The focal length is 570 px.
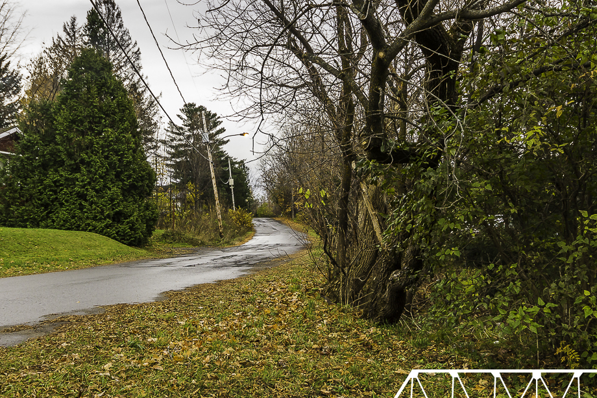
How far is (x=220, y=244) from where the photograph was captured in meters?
30.0

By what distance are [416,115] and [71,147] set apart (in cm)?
1988

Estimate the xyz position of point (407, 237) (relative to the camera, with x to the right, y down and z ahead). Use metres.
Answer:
(1.11, 0.41, 6.04)

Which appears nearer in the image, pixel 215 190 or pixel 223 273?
pixel 223 273

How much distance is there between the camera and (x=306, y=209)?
9.28m

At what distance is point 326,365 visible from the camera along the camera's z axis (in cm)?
515

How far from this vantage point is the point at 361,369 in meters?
5.11

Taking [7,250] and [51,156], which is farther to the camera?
[51,156]

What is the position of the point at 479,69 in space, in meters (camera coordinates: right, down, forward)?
(1.51, -1.10, 5.01)

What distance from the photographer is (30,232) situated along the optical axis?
19.5 m

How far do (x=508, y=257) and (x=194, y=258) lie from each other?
1609 centimetres

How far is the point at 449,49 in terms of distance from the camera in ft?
18.2

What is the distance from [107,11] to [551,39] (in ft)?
121

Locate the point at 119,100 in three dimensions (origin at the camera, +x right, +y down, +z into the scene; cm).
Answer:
(-754, -408, 2319)

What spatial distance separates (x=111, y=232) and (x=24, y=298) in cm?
1380

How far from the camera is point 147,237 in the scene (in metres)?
24.1

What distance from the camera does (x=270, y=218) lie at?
6529cm

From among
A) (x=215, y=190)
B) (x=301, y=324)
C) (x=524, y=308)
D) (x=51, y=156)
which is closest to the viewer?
(x=524, y=308)

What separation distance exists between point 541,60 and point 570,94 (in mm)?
333

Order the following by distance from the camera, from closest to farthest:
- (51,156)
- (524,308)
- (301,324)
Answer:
(524,308), (301,324), (51,156)

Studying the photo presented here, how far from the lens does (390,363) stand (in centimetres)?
531

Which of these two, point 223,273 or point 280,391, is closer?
point 280,391

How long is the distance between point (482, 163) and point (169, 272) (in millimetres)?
11321
